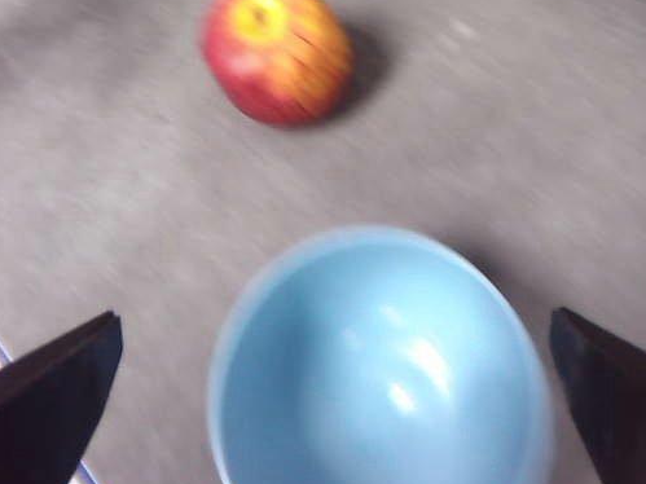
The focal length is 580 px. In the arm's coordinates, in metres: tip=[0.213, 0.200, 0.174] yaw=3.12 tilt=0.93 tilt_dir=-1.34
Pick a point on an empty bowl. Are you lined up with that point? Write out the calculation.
Empty bowl: pixel (379, 373)
Spot straight below the gripper: (444, 425)
Error right in the picture ≈ -0.026 m
Error up in the picture ≈ 0.022 m
Picture right, in the arm's axes = (cos(yaw), sin(yaw)) = (cos(3.12), sin(3.12)) = (-1.000, 0.022)
Picture up, in the arm's axes = (-sin(yaw), cos(yaw)) = (-0.022, -1.000)
Move = error right · picture right + error up · picture up = -0.026 · (-1.000, 0.022) + 0.022 · (-0.022, -1.000) = (0.026, -0.023) m
New position = tip + move = (0.213, 0.200) + (0.026, -0.023) = (0.239, 0.177) m
Distance to move = √(0.026² + (-0.023)²) = 0.035 m
Lined up (within 0.02 m)? 0.035 ≥ 0.02, so no
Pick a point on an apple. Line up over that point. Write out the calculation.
Apple: pixel (277, 49)
Spot straight below the gripper: (444, 425)
Error right in the picture ≈ -0.057 m
Error up in the picture ≈ 0.165 m
Picture right, in the arm's axes = (cos(yaw), sin(yaw)) = (cos(3.12), sin(3.12)) = (-1.000, 0.022)
Picture up, in the arm's axes = (-sin(yaw), cos(yaw)) = (-0.022, -1.000)
Move = error right · picture right + error up · picture up = -0.057 · (-1.000, 0.022) + 0.165 · (-0.022, -1.000) = (0.053, -0.166) m
New position = tip + move = (0.213, 0.200) + (0.053, -0.166) = (0.266, 0.034) m
Distance to move = √(0.053² + (-0.166)²) = 0.174 m
Lined up to begin with (within 0.02 m)? 0.174 ≥ 0.02, so no
